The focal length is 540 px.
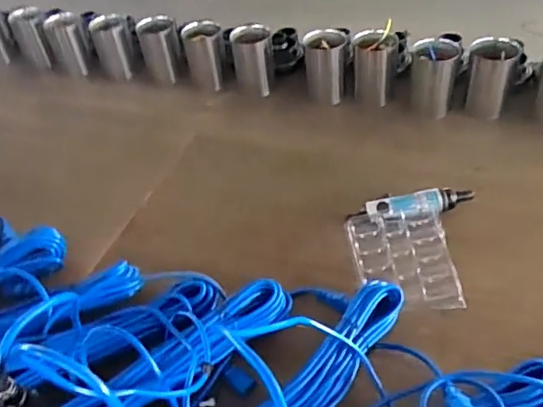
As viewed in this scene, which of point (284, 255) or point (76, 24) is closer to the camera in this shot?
point (284, 255)

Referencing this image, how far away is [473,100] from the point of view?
1.117 m

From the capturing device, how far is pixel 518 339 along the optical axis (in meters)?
0.732

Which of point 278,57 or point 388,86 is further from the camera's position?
point 278,57

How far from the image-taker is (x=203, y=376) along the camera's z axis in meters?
0.626

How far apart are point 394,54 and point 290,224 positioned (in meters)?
0.466

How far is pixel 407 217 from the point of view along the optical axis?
2.857 feet

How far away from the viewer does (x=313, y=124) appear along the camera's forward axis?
3.682 ft

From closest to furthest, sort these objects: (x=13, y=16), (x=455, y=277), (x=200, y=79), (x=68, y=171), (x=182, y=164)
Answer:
(x=455, y=277) < (x=182, y=164) < (x=68, y=171) < (x=200, y=79) < (x=13, y=16)

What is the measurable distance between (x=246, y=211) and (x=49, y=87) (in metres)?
0.768

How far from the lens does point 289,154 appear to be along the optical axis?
101.4 centimetres

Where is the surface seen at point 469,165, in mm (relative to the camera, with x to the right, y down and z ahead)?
(360, -69, 992)

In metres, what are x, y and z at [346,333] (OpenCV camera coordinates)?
(0.095, 0.165, 0.691)

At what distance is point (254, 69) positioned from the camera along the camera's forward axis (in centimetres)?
125.7

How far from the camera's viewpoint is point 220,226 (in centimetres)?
90.6

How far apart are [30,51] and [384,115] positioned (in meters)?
1.035

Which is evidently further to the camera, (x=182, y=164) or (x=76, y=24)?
(x=76, y=24)

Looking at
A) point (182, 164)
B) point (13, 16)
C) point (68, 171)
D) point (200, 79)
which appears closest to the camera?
point (182, 164)

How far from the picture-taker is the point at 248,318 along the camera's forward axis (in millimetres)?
734

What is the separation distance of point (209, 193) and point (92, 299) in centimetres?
27.3

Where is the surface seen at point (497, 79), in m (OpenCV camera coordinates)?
(0.446, -0.244, 1.072)

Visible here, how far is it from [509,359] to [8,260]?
0.751m

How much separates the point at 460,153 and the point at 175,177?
530 millimetres
